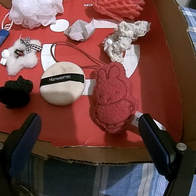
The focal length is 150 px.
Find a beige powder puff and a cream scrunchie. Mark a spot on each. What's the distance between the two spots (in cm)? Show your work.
Beige powder puff: pixel (62, 87), depth ≈ 16.4 cm
Cream scrunchie: pixel (124, 37), depth ≈ 16.0 cm
Difference across the image ≈ 8.8 cm
Depth difference = 16.4 − 16.0 = 0.4 cm
Distance = √(difference across the image² + depth difference²) = √(8.8² + 0.4²) = 8.8 cm
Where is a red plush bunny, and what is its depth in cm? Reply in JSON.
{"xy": [113, 96], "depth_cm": 13.3}
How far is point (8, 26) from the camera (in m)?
0.25
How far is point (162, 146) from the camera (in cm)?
7.1
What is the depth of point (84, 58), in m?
0.20
